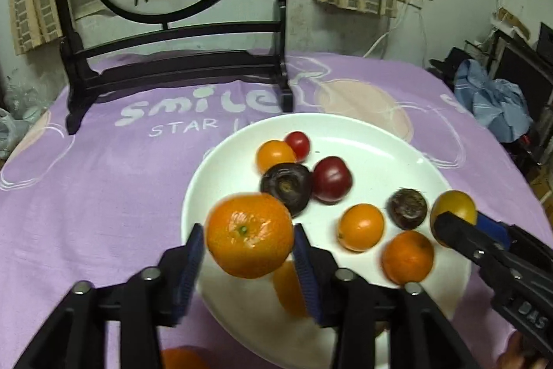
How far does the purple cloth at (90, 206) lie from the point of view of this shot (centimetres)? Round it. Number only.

21

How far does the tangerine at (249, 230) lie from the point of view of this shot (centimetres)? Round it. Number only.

10

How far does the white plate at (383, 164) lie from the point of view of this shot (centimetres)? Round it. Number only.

24

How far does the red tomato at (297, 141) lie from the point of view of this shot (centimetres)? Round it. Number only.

23

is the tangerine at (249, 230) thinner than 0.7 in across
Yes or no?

No.

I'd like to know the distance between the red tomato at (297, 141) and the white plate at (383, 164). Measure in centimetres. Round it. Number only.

11

